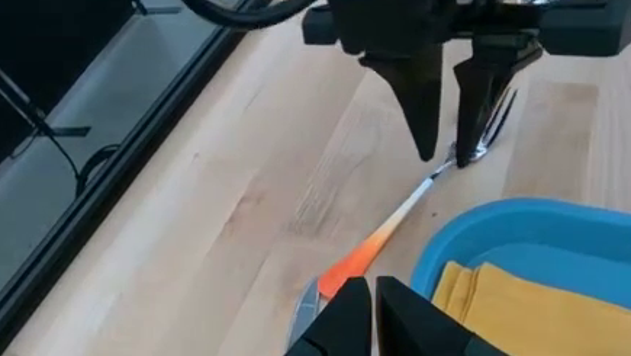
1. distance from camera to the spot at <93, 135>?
206.2cm from the camera.
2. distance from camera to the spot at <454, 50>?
42.9cm from the camera.
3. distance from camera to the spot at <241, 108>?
45.0cm from the camera.
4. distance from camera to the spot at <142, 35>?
251.8cm from the camera.
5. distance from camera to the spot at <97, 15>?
243.4cm from the camera.
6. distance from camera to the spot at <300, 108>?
42.8cm from the camera.
